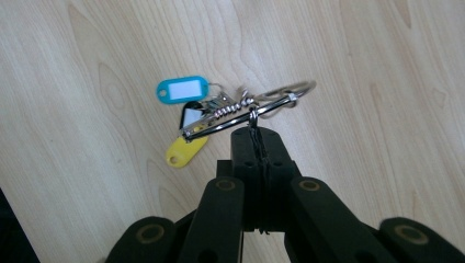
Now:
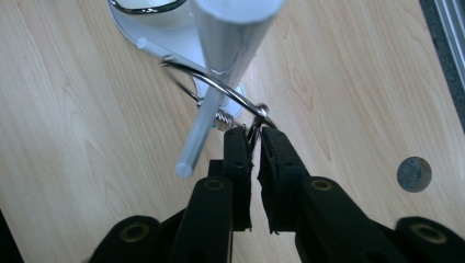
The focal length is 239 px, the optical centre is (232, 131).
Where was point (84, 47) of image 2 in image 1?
out of view
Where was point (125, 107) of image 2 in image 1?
out of view
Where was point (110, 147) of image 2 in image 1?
[102, 11]
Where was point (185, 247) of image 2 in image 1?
on the gripper
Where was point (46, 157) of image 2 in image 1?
[11, 26]
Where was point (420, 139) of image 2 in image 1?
out of view
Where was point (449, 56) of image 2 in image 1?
out of view
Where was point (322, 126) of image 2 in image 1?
out of view
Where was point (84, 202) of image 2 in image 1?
[71, 91]
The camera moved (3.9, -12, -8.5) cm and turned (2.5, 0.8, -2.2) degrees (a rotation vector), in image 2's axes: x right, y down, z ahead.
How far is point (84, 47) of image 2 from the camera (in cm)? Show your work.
Match in image 1: out of view, so can't triangulate
Depth ≈ 28.7 cm
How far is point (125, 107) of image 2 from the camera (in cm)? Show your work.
Match in image 1: out of view, so can't triangulate
Depth ≈ 29.3 cm
